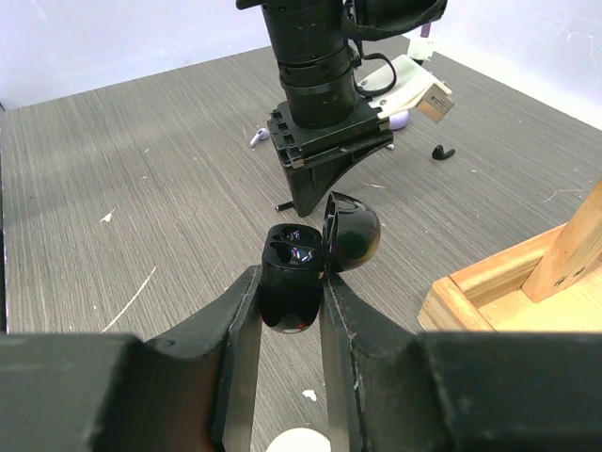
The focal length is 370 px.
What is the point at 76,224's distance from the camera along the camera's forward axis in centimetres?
38.4

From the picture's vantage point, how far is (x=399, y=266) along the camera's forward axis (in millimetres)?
338

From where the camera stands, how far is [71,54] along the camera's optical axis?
59.0 centimetres

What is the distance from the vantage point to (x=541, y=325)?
0.29m

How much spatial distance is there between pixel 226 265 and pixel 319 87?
17.6 cm

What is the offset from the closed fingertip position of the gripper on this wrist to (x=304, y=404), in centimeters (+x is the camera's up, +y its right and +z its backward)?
(-10.4, 0.8, -10.9)

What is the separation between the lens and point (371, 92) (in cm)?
31.3

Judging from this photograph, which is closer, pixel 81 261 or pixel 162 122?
pixel 81 261

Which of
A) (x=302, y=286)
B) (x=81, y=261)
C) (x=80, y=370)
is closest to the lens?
(x=80, y=370)

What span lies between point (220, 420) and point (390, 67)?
0.33 metres

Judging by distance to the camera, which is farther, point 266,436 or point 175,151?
point 175,151

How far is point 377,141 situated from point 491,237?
155 millimetres

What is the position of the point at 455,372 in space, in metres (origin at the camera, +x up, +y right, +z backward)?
(-0.012, 0.014, -0.032)

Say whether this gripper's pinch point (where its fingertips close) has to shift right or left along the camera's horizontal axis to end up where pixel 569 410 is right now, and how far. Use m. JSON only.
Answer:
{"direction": "right", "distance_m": 0.024}

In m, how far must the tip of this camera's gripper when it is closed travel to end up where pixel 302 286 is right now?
0.04

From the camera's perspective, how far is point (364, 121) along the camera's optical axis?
29.4 cm

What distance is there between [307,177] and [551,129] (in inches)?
14.53

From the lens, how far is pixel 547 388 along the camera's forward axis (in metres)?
0.03

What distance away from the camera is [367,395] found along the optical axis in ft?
0.17

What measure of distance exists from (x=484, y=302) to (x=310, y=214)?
18.0 centimetres

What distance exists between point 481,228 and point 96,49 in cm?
63.7

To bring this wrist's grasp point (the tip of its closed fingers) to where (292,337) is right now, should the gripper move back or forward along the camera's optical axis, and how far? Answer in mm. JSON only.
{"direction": "forward", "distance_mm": 143}

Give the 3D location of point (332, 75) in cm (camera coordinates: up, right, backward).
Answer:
(11.2, 2.7, -26.8)

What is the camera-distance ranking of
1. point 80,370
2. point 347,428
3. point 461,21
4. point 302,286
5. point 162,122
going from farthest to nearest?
1. point 461,21
2. point 162,122
3. point 302,286
4. point 347,428
5. point 80,370

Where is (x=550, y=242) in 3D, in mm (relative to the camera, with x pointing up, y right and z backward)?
(-9, 198, -285)

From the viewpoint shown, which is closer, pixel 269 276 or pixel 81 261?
pixel 269 276

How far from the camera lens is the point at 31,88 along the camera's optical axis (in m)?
0.60
